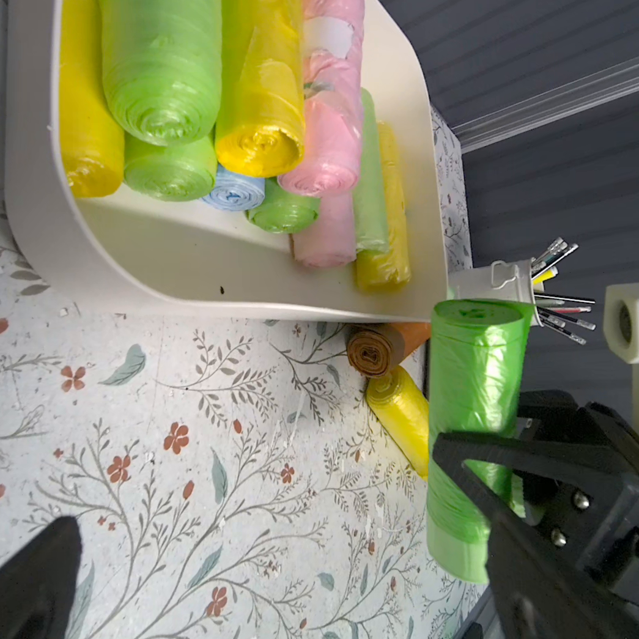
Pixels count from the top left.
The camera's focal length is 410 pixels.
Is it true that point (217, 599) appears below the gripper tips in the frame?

Yes.

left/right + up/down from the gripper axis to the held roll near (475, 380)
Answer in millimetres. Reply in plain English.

To center the held roll near (475, 380) on the tool axis, the gripper moves 92 millimetres right and 31 millimetres down.

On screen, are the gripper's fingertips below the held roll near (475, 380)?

Yes.

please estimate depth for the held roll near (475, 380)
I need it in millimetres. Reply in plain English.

Estimated at 194 millimetres.

